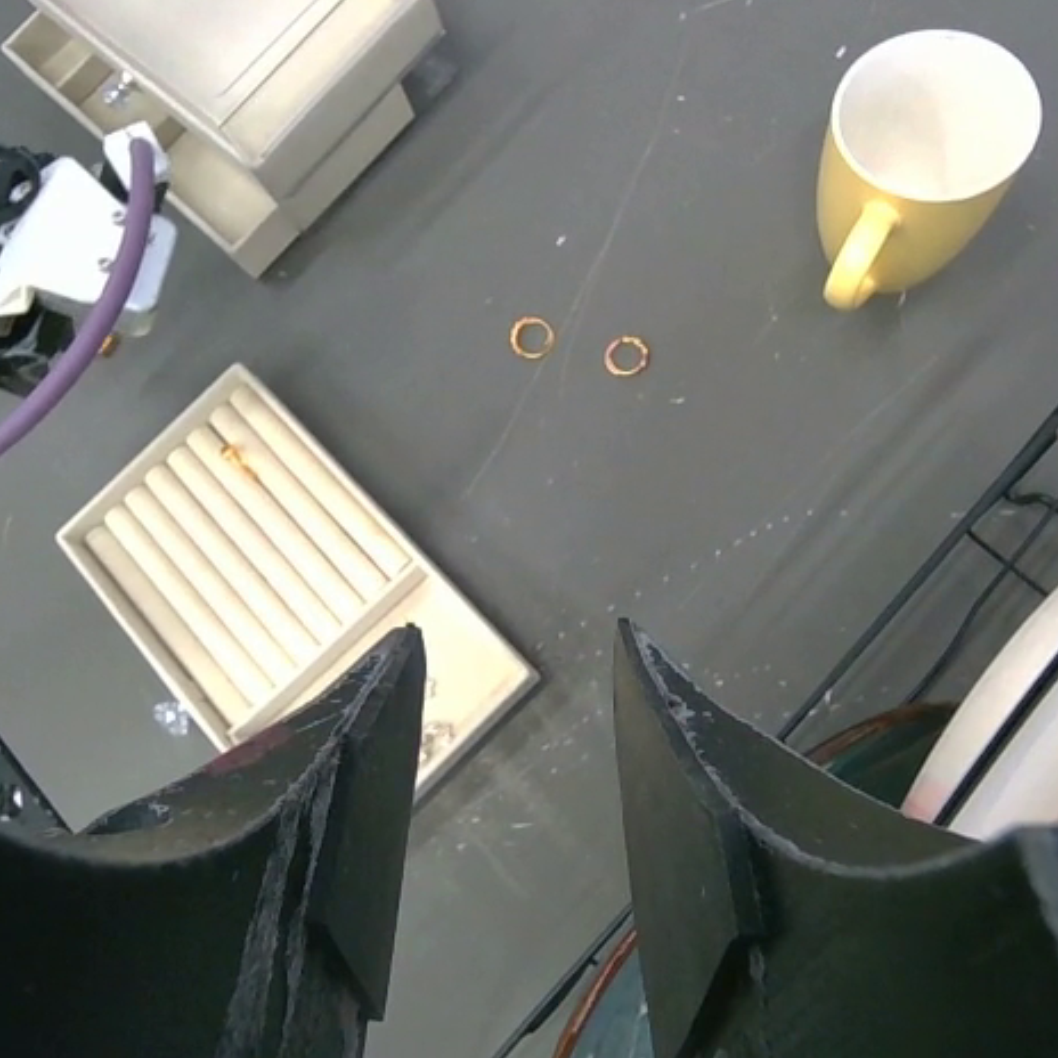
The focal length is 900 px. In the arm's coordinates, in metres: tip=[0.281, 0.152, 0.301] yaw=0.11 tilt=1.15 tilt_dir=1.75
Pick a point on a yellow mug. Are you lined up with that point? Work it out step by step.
Yellow mug: at (938, 108)
Where the gripper would land if it went straight down: (606, 727)
Error right in the picture ≈ 0.155 m
Error up in the picture ≈ 0.261 m
Picture right, in the arm's axes = (cos(yaw), sin(yaw)) = (cos(0.11), sin(0.11)) = (0.994, 0.110)
Picture up, in the arm's axes = (-sin(yaw), cos(yaw)) = (-0.110, 0.994)
Move = error right × picture right + error up × picture up = 0.155 × (0.994, 0.110) + 0.261 × (-0.110, 0.994) = (0.125, 0.276) m
Target = tip + move = (0.281, 0.152) + (0.125, 0.276) = (0.406, 0.428) m
Distance to move = √(0.125² + 0.276²) = 0.303 m
Lined up (within 0.02 m)? 0.303 ≥ 0.02, so no
